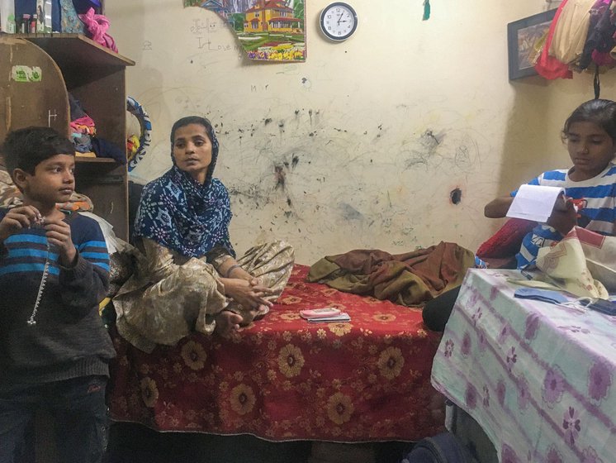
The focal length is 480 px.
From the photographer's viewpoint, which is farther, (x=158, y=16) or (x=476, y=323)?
(x=158, y=16)

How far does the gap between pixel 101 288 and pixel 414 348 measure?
1.02 m

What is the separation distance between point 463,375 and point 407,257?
3.89 feet

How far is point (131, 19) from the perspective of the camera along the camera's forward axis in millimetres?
2527

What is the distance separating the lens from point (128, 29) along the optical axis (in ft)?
8.34

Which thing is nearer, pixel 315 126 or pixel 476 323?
pixel 476 323

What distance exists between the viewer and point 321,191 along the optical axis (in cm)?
261

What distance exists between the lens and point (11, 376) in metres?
1.14

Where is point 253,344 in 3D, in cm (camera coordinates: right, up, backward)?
(-19, -39, -163)

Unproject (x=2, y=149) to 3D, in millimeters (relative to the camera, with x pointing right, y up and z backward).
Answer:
(-807, 217, -1257)

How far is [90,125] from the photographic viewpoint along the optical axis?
6.34ft

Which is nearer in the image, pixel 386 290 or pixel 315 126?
pixel 386 290

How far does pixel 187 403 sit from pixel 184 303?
40cm

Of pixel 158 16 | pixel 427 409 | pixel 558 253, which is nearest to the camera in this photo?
pixel 558 253

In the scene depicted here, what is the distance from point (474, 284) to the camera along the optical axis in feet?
4.35

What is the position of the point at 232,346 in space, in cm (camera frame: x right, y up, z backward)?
(-26, -39, -164)

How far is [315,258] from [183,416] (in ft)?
3.98

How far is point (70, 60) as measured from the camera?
196cm

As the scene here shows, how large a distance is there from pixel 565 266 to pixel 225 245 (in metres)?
1.24

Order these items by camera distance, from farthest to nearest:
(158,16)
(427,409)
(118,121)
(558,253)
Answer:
(158,16) > (118,121) > (427,409) > (558,253)

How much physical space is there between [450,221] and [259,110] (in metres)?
1.21

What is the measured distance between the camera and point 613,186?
4.32 feet

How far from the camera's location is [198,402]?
1672mm
